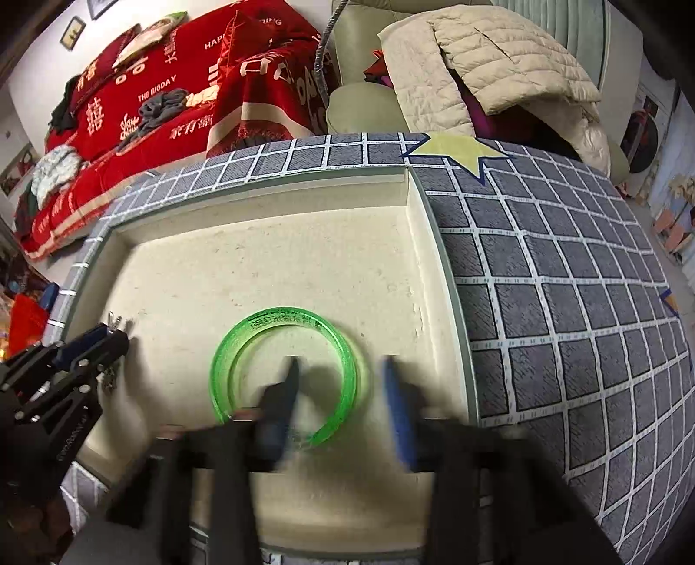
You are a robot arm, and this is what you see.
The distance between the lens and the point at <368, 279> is 0.16 meters.
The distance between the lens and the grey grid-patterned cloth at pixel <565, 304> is 0.13 meters.
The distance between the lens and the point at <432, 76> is 0.35 meters.
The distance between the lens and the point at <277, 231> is 0.19 meters.
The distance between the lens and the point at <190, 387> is 0.13 meters.
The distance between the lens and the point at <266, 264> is 0.17 meters.
